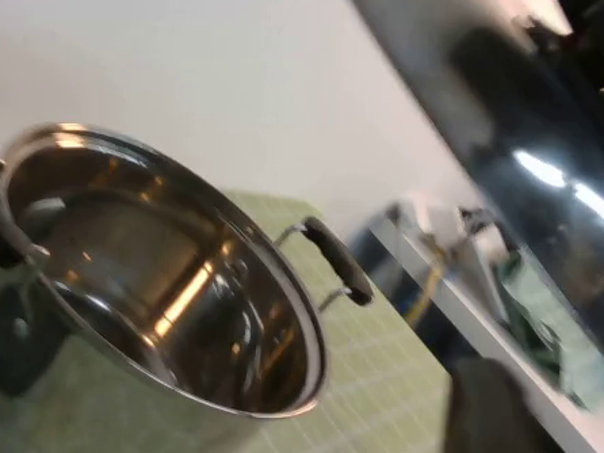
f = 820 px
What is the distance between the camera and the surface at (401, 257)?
122.4 centimetres
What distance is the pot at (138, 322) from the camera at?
60.1 centimetres
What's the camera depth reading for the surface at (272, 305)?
60.1 centimetres
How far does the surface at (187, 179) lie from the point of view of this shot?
58.3 centimetres
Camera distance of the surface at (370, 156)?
99.9 centimetres
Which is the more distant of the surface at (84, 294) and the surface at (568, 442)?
The surface at (568, 442)
